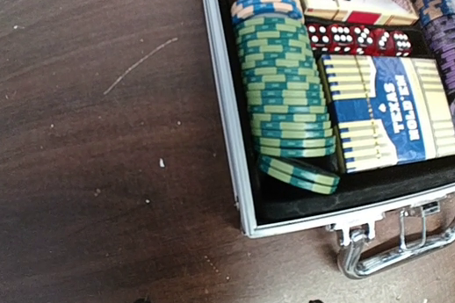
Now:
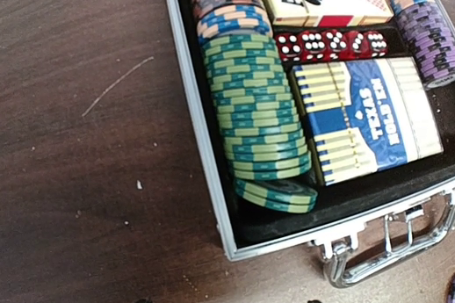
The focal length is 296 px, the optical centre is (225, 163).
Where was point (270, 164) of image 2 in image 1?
[298, 142]
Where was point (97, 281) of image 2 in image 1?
[114, 262]
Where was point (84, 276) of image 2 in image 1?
[102, 256]
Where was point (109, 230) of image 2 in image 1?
[129, 209]
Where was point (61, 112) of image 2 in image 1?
[83, 90]
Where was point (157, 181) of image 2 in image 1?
[180, 159]
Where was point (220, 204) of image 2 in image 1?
[248, 178]
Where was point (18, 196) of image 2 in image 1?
[34, 174]
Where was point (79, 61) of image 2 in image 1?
[101, 41]
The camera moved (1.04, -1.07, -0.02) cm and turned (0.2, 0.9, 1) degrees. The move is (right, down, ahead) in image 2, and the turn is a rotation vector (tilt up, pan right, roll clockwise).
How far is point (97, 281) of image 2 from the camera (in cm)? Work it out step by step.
Match in image 1: (114, 262)
Lens distortion: too large to triangulate
Depth by eye ≈ 14.5 cm
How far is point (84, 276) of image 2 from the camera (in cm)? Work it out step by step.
Match in image 1: (102, 256)
Lens distortion: too large to triangulate
Depth by eye ≈ 14.5 cm
